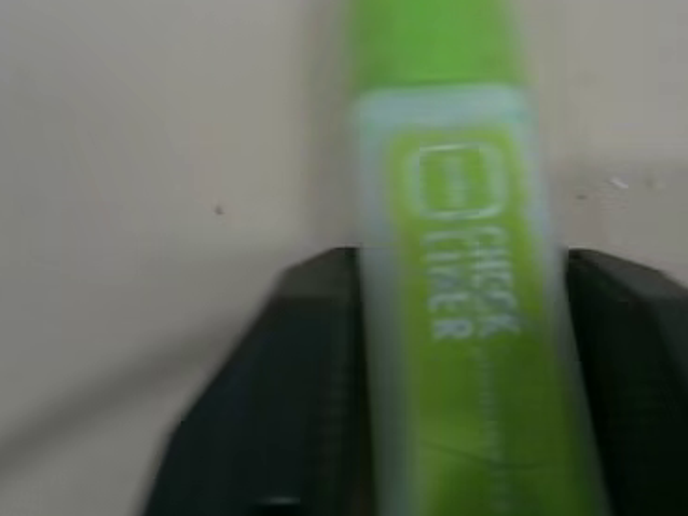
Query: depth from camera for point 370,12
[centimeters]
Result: 10.7 centimeters
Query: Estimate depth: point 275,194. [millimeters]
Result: 104 millimeters
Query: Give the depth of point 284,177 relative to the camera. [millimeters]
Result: 104 millimeters
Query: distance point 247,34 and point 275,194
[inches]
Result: 1.0 inches
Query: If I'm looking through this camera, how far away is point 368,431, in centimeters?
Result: 9.0 centimeters
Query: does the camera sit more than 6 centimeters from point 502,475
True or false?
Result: True
